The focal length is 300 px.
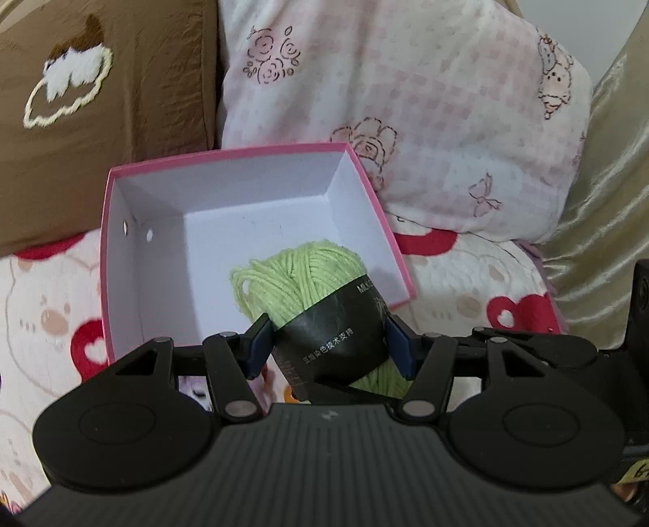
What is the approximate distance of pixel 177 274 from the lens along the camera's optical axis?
336mm

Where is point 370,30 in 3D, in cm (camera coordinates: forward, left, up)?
(27.5, -4.8, 25.0)

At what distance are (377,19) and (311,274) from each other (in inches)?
12.05

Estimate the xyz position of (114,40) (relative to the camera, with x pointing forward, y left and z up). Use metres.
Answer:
(0.208, 0.234, 0.232)

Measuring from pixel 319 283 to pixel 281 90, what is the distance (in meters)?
0.264

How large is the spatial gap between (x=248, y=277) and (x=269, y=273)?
0.012 m

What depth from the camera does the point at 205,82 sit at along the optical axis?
0.983ft

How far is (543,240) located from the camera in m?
0.510

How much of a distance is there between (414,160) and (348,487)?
416 mm

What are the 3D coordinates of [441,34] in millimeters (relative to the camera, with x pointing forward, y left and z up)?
(281, -139, 264)

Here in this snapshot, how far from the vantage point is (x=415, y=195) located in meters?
0.435

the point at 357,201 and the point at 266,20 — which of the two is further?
the point at 357,201

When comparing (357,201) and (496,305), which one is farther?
(496,305)

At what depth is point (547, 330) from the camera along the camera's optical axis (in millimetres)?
421

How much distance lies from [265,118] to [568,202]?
2.725ft

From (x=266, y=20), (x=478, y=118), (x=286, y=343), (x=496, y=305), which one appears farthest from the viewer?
(x=496, y=305)

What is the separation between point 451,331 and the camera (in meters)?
0.391

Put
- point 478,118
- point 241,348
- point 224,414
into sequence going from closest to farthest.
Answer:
point 224,414 → point 241,348 → point 478,118

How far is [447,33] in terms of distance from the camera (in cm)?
27.9

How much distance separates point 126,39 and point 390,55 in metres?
0.307

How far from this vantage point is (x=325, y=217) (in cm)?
42.7

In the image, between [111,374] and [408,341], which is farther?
[408,341]

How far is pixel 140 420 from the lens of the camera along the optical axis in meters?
0.050
